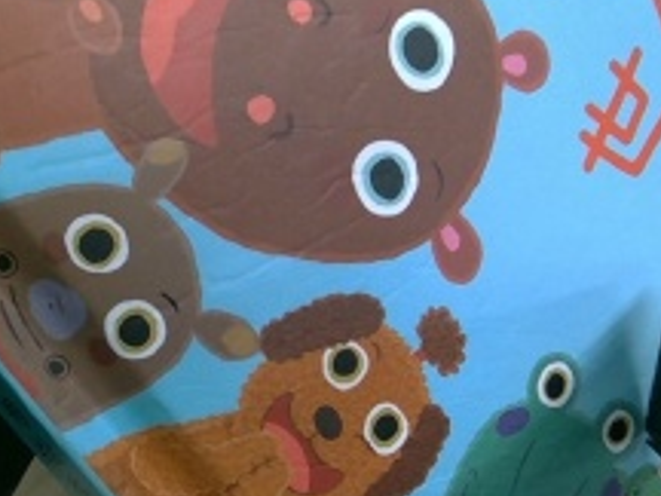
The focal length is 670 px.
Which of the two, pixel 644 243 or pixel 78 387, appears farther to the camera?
pixel 644 243

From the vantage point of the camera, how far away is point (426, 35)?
8.3 centimetres

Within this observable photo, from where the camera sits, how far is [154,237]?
0.069 meters

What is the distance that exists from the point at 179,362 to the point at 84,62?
1.27 inches

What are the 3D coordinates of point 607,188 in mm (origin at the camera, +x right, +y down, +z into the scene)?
(38, -8, 94)

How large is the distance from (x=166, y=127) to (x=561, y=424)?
0.063 m

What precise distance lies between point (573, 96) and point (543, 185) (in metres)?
0.014

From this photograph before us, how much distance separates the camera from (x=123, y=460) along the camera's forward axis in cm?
6.6

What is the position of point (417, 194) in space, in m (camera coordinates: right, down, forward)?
(0.010, -0.006, 0.081)

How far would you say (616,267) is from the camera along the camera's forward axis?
8.7 centimetres

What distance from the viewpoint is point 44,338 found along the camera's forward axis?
0.206 ft

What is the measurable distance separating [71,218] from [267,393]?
0.093 ft

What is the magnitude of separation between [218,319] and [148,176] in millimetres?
17

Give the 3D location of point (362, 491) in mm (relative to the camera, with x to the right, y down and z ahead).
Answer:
(4, 29, 78)

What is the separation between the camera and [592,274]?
8.5 cm

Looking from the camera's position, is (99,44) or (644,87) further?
(644,87)

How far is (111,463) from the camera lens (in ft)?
0.214

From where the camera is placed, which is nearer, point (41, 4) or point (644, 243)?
point (41, 4)

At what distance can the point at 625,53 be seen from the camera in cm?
9.7

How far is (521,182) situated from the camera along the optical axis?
8.8cm
